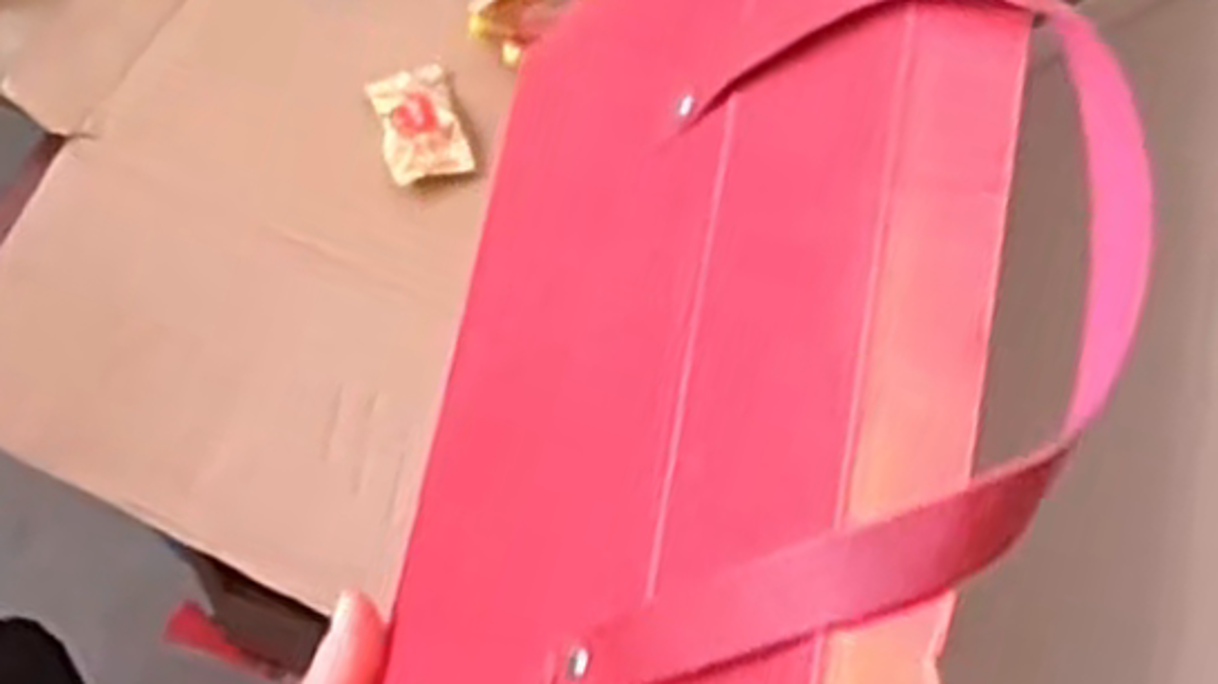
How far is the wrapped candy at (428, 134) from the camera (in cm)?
64.7
